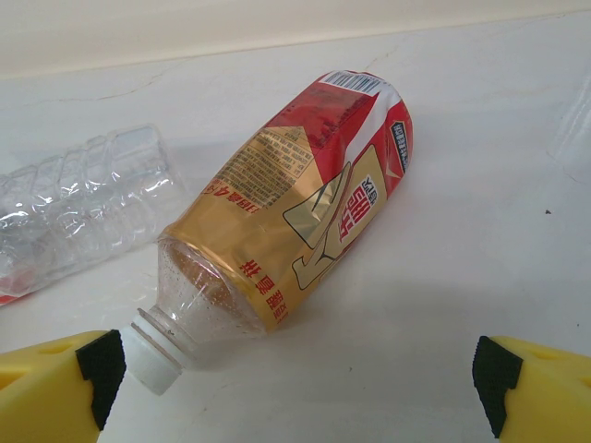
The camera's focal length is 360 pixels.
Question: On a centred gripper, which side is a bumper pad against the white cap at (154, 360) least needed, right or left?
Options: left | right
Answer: right

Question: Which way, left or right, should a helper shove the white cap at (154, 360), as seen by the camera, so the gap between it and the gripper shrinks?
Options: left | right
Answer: right

